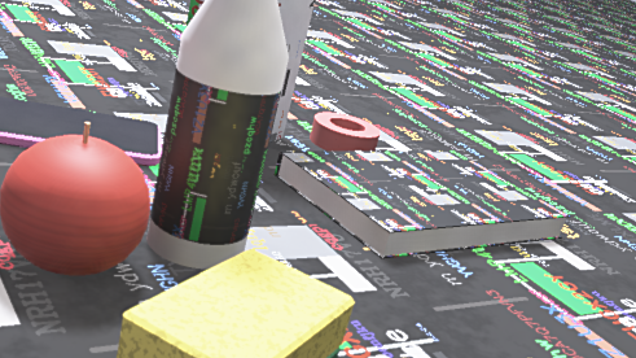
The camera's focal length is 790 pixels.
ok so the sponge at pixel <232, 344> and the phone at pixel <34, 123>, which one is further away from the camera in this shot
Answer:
phone
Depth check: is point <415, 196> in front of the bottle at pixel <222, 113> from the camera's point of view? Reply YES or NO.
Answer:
NO.
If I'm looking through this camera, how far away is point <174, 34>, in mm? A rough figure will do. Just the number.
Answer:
934
